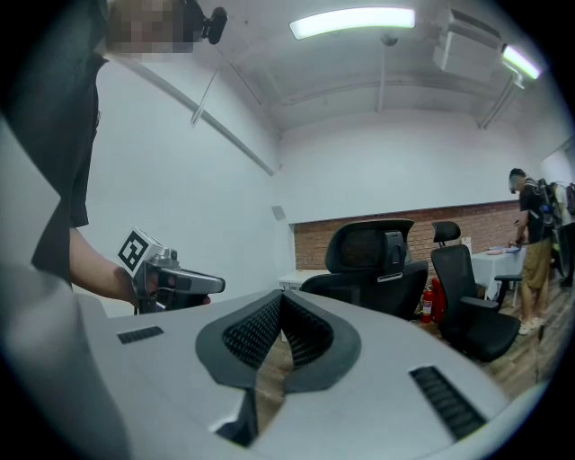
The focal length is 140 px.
<question>What's the length of the vector from the chair near (377, 264) to the point at (181, 129)?</question>
<answer>The distance is about 1.345 m.</answer>
<question>What's the length of the vector from the point at (179, 235) to the point at (293, 205)?</question>
<answer>The distance is about 1.486 m.</answer>
<question>What's the length of the vector from the point at (269, 219) to the point at (188, 254)?</question>
<answer>The distance is about 1.090 m.</answer>
<question>What's the length of the vector from the point at (378, 113) to the point at (248, 320)?</question>
<answer>The distance is about 2.754 m.</answer>
<question>Camera-wise, the point at (378, 113) or the chair near (377, 264), which is closer?</question>
<answer>The chair near (377, 264).</answer>
<question>Distance of the point at (269, 219) from the lens?</question>
<answer>It's 1.733 m away.</answer>
<question>Where along the depth axis is the point at (248, 320), counting from the camera?</question>
<answer>That's 0.065 m.</answer>
<question>What is the distance between the camera and the point at (293, 205)?</question>
<answer>Maybe 1.941 m.</answer>
